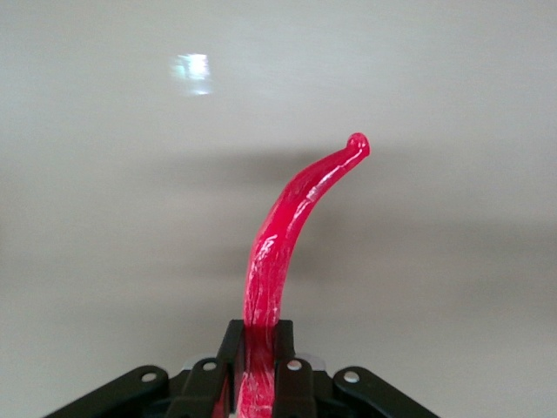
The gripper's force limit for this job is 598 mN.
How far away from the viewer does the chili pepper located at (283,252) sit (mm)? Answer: Around 160 mm
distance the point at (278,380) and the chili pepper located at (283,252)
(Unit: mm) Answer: Around 62 mm
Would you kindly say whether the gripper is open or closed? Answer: Closed around an object
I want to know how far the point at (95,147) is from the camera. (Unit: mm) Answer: Around 292 mm
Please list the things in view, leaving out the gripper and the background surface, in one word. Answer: Pepper
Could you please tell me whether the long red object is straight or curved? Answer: The long red object is curved.
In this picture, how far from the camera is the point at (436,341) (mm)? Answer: Around 340 mm
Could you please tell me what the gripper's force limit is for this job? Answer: The gripper's force limit is 598 mN.
